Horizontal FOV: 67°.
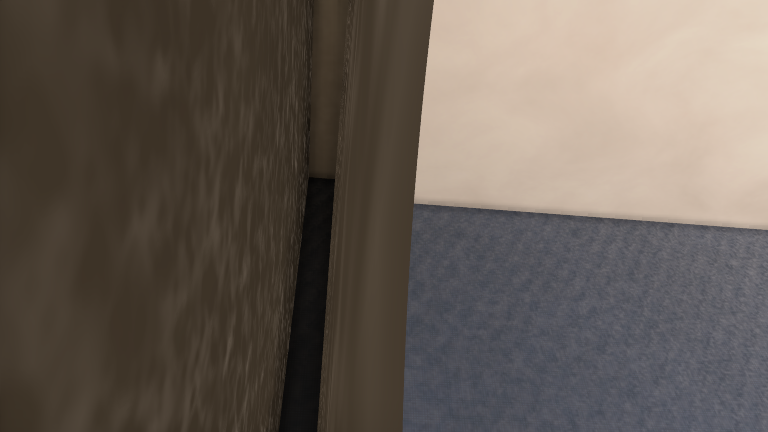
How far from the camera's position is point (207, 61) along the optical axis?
423mm

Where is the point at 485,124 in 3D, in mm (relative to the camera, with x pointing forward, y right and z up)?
(1924, 334, 301)

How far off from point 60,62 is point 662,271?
86.67 inches

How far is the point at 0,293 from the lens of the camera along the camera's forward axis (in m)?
0.176

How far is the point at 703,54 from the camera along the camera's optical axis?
1.745 m

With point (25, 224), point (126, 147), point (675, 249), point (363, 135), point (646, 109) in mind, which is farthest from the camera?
point (675, 249)

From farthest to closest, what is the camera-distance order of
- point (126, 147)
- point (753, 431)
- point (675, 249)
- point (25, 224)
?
1. point (675, 249)
2. point (753, 431)
3. point (126, 147)
4. point (25, 224)

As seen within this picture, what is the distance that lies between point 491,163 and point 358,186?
2.025 meters

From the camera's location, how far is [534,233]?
214.8cm

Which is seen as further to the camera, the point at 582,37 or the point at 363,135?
the point at 582,37

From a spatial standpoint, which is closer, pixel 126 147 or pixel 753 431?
pixel 126 147

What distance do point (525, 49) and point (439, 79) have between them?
267 millimetres

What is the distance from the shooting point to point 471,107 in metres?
1.875

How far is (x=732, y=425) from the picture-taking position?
5.563ft

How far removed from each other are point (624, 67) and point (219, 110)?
1.601 m

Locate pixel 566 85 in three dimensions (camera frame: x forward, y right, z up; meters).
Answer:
(1.819, 0.568, 0.406)

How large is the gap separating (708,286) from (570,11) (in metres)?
1.114

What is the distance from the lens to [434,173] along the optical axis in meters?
2.078

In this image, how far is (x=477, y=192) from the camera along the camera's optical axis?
7.045 ft

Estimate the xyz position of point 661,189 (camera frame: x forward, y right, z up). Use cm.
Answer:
(214.5, 101.8, 9.7)

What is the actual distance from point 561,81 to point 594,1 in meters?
0.260

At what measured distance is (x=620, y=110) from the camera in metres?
1.889
